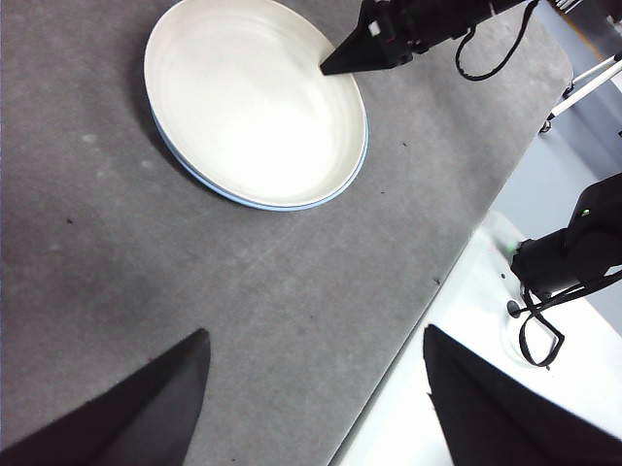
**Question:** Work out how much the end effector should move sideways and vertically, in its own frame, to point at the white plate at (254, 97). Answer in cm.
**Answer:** It's 6.2 cm left and 4.5 cm up in the gripper's frame.

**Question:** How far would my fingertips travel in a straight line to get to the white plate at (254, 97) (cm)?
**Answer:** The white plate at (254, 97) is 34.3 cm away.

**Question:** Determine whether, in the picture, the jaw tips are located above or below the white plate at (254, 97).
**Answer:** In the picture, the jaw tips are below the white plate at (254, 97).

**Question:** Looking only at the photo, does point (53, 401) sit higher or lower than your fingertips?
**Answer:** Point (53, 401) is lower in the photo.

